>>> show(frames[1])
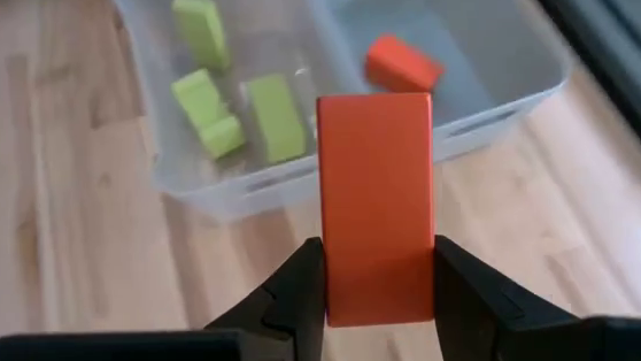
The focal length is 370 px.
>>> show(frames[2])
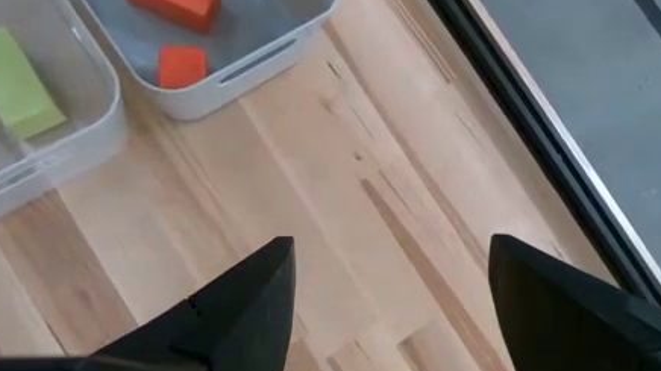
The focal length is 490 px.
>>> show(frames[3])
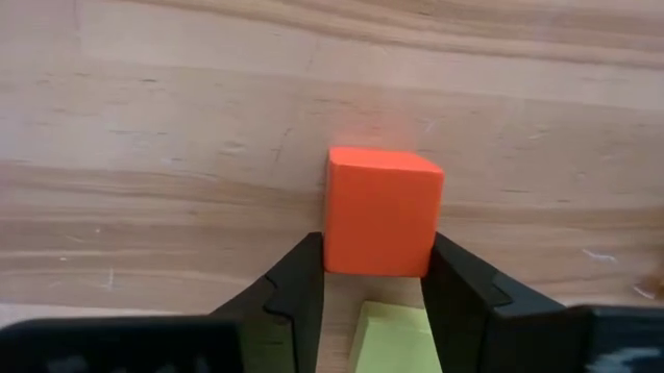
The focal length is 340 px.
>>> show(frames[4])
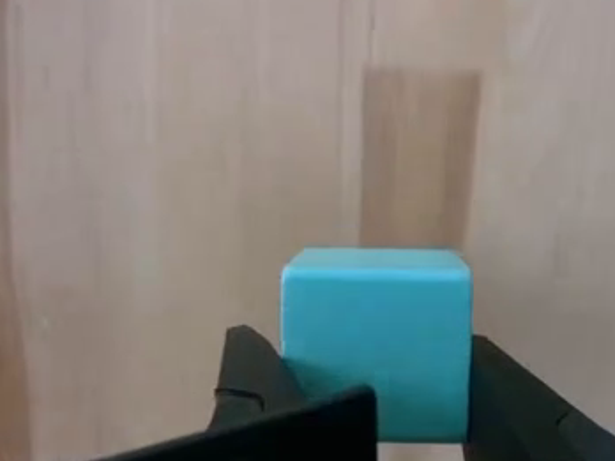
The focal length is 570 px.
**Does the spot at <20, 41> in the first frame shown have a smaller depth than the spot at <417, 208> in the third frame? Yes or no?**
no

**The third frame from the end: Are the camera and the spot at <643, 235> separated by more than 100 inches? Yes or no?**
no

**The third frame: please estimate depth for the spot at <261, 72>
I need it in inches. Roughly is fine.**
4 inches

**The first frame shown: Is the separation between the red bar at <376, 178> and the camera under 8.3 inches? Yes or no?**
yes

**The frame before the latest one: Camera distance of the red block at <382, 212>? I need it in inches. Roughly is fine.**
3 inches

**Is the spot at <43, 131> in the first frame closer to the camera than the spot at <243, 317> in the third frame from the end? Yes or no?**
no

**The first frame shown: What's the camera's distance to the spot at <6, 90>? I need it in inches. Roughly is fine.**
13 inches

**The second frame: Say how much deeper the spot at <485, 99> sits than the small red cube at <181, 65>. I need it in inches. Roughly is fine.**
3 inches

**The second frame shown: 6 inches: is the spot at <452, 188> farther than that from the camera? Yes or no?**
yes

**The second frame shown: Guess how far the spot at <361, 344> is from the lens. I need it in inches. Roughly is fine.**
14 inches

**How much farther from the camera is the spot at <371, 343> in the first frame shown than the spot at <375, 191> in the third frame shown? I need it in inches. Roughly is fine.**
7 inches

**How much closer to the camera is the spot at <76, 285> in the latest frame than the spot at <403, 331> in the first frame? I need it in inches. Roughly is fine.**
4 inches

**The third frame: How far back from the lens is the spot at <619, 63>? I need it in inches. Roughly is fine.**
4 inches

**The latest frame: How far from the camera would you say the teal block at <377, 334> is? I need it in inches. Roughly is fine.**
3 inches

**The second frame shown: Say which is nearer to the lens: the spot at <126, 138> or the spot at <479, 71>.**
the spot at <126, 138>

